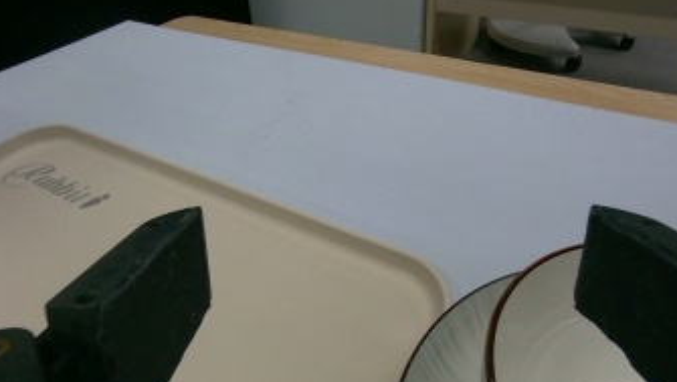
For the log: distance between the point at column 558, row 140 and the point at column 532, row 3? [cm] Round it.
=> 111 cm.
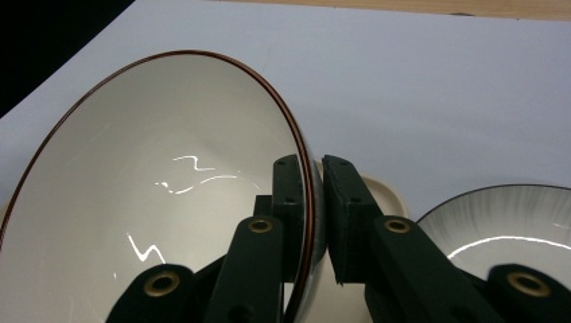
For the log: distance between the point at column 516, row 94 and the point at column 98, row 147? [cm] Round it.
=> 31 cm.
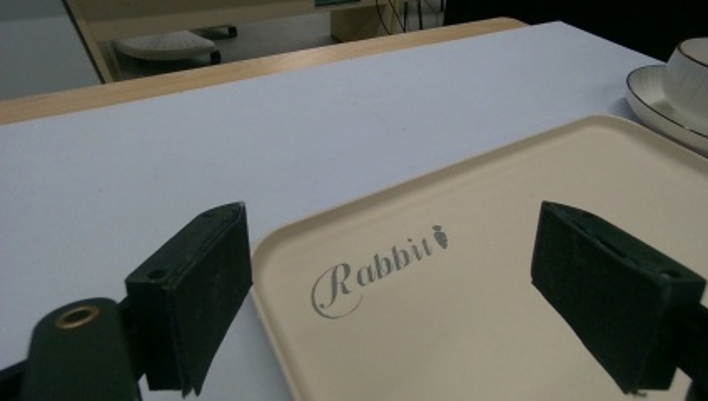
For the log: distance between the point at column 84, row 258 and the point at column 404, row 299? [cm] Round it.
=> 20 cm.
